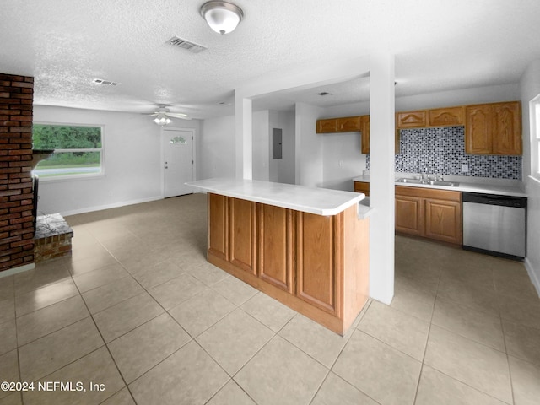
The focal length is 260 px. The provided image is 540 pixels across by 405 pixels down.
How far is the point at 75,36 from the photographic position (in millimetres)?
2027

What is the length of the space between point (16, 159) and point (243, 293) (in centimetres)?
299

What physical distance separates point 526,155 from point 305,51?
9.89ft

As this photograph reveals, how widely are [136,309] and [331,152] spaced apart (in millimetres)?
4401

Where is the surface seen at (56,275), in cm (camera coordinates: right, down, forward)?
(-240, 82, 294)

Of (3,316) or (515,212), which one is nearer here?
(3,316)

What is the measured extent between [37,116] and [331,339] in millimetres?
6409

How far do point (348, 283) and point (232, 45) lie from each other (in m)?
2.18

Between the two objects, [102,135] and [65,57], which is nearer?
[65,57]

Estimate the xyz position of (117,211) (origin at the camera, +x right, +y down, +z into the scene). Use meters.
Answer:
(-3.46, 0.20, 5.92)

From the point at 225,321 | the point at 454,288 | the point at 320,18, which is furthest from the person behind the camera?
the point at 454,288

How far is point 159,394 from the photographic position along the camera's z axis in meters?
1.49

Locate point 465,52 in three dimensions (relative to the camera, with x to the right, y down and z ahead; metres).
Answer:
(1.79, -1.37, 2.38)

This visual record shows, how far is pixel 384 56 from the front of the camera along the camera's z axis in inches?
87.7

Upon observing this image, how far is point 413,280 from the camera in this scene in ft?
9.05

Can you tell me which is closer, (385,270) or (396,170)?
(385,270)

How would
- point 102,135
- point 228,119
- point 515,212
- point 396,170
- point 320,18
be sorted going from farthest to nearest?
1. point 228,119
2. point 102,135
3. point 396,170
4. point 515,212
5. point 320,18

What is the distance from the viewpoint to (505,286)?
261 centimetres

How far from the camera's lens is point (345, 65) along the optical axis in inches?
97.5

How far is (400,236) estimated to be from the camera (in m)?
4.09

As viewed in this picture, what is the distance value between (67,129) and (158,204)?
2.41 metres

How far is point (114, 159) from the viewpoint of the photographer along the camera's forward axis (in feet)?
20.2

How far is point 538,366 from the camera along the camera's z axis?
164 centimetres
